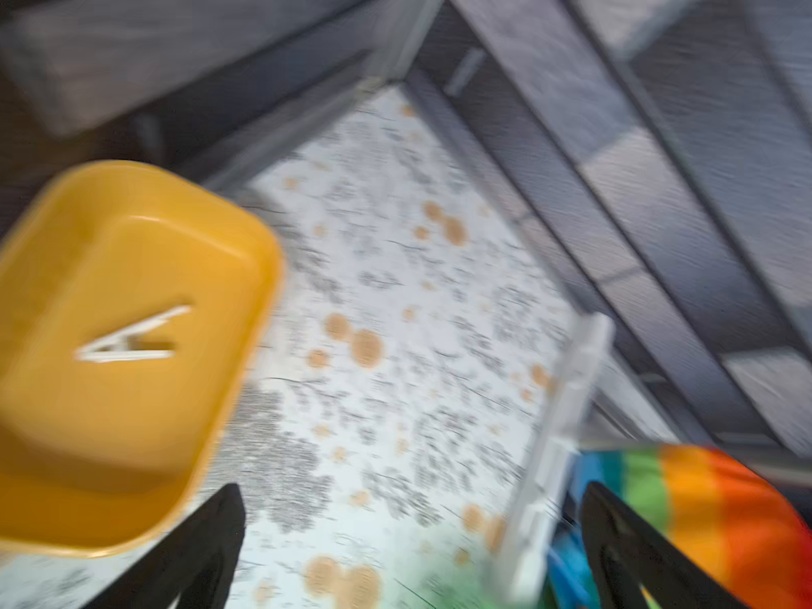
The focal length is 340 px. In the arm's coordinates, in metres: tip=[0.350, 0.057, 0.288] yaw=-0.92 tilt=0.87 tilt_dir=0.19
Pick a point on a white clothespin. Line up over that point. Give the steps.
White clothespin: pixel (110, 347)
Spot straight below the gripper: (276, 434)
Gap right in the image ≈ -0.135 m
Gap up in the image ≈ 0.067 m
Image right, in the arm's axes = (cos(yaw), sin(yaw)) = (cos(-0.92), sin(-0.92)) = (0.606, -0.796)
Image up, in the arm's axes = (-sin(yaw), cos(yaw)) = (0.796, 0.606)
Move = gap right * image right + gap up * image up = -0.135 * (0.606, -0.796) + 0.067 * (0.796, 0.606) = (-0.028, 0.148) m
Target = tip + move = (0.350, 0.057) + (-0.028, 0.148) = (0.322, 0.205) m
Length of the move = sqrt((-0.028)^2 + 0.148^2) = 0.151 m
Lined up before moving (within 0.02 m)? 0.151 >= 0.02, so no
